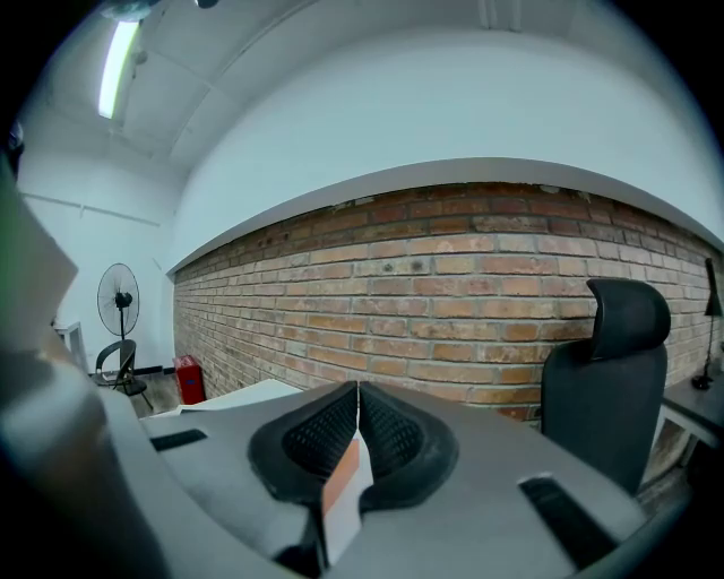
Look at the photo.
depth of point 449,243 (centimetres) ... 42.2
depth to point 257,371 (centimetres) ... 69.2
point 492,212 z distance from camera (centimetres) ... 37.4
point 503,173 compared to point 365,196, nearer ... point 503,173
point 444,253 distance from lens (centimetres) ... 42.7
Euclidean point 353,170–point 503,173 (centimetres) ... 38.1
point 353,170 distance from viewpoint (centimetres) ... 38.7
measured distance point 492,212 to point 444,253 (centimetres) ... 18.5
